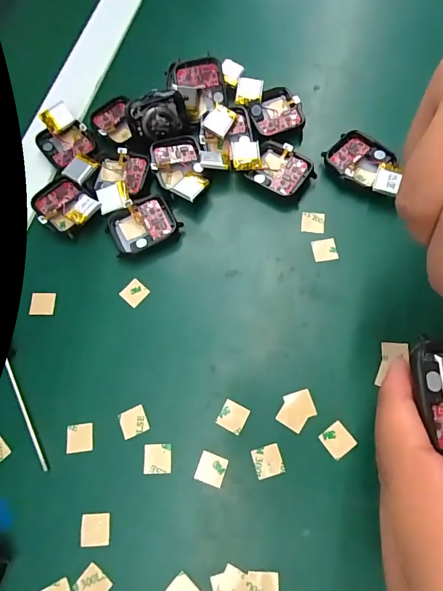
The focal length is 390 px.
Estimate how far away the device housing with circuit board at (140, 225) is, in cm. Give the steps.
Edge pixels: (112, 240), (172, 212)
Physical size ≈ 4.6 cm
Apparent size = √((172 − 112)² + (240 − 212)²) = 66 px
Distance = focal length × physical size ÷ apparent size = 390 × 4.6 ÷ 66 = 27.2 cm
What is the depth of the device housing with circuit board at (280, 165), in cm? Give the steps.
Edge pixels: (260, 147), (316, 177)
Physical size ≈ 4.5 cm
Apparent size = √((316 − 260)² + (177 − 147)²) = 64 px
Distance = focal length × physical size ÷ apparent size = 390 × 4.5 ÷ 64 = 27.4 cm
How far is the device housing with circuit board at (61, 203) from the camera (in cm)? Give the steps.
Edge pixels: (44, 187), (82, 225)
Physical size ≈ 3.8 cm
Apparent size = √((82 − 44)² + (225 − 187)²) = 54 px
Distance = focal length × physical size ÷ apparent size = 390 × 3.8 ÷ 54 = 27.4 cm
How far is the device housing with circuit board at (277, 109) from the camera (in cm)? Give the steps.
Edge pixels: (251, 119), (301, 103)
Physical size ≈ 4.0 cm
Apparent size = √((301 − 251)² + (119 − 103)²) = 52 px
Distance = focal length × physical size ÷ apparent size = 390 × 4.0 ÷ 52 = 30.0 cm
